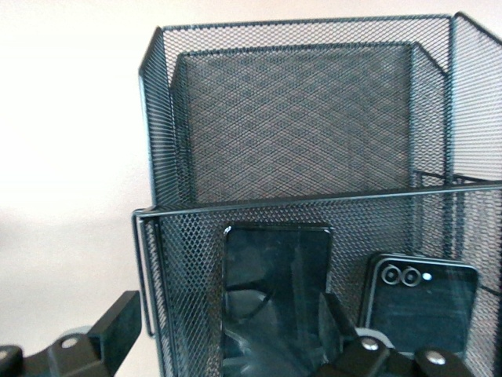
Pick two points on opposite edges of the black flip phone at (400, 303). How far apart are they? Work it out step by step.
True size ≈ 7.5 cm
Endpoints: (362, 297), (472, 314)
Size in the image = √((472 - 362)² + (314 - 297)²) = 111 px
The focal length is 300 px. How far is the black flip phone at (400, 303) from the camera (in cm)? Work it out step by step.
Depth = focal length · true size / size in the image = 300 · 7.5 / 111 = 20.3 cm
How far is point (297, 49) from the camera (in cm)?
30.9
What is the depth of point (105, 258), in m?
0.33
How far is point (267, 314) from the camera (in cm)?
20.4
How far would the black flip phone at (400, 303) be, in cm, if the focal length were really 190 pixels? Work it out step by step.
Depth = focal length · true size / size in the image = 190 · 7.5 / 111 = 12.8 cm
